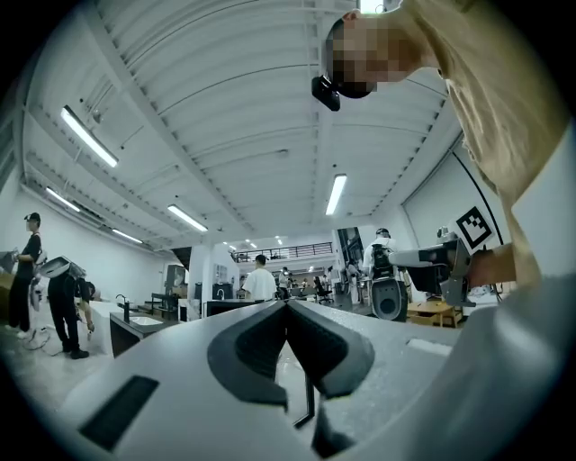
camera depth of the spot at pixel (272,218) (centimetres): 367
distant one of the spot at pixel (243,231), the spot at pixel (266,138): spot at pixel (243,231)
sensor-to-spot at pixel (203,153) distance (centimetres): 165
